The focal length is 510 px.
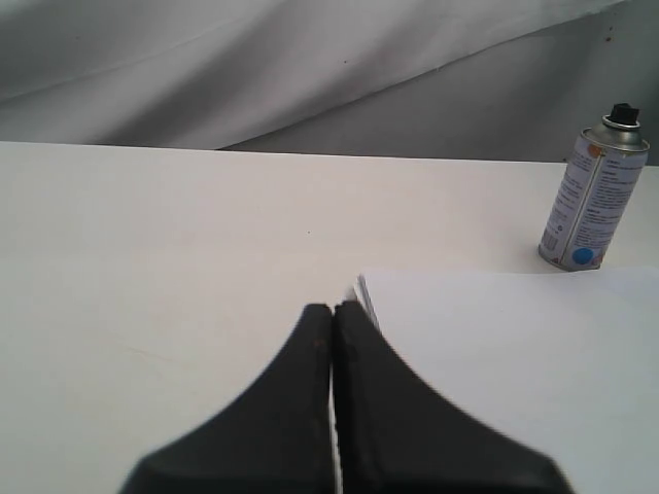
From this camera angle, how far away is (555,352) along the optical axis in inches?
15.56

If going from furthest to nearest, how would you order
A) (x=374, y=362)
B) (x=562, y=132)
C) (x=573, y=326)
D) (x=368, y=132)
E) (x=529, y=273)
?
(x=562, y=132)
(x=368, y=132)
(x=529, y=273)
(x=573, y=326)
(x=374, y=362)

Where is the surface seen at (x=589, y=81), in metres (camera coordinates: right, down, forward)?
(0.530, -0.288, 1.037)

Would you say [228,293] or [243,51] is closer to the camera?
[228,293]

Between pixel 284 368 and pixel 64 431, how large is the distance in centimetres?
28.4

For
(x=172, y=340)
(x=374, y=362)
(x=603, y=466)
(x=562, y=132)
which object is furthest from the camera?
(x=562, y=132)

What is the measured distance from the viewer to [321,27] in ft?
2.846

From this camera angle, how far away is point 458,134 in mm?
1055

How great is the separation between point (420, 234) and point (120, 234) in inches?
11.95

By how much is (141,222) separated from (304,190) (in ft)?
0.620

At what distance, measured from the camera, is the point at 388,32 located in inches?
35.40

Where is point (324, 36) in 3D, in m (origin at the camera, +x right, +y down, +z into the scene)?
(-0.005, -0.324, 0.878)

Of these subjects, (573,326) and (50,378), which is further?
(573,326)

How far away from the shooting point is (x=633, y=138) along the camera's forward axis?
0.428 meters

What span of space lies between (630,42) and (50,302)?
1087 millimetres

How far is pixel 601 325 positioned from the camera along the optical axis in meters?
0.427

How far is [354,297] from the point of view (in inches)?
17.28

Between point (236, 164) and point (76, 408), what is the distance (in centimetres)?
39.1

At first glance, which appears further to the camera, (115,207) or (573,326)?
(115,207)

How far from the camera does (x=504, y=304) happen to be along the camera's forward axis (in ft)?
1.448

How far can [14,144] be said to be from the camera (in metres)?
0.652

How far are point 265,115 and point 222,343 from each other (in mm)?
628

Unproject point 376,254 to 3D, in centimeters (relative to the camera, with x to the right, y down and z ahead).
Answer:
(4.8, 3.0, 50.0)
